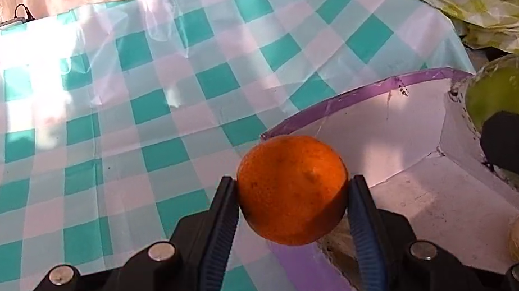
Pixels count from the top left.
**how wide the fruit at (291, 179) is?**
1.4 inches.

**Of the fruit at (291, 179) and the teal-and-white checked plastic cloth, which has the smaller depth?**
The fruit.

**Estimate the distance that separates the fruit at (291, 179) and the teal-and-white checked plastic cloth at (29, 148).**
19.7 inches.

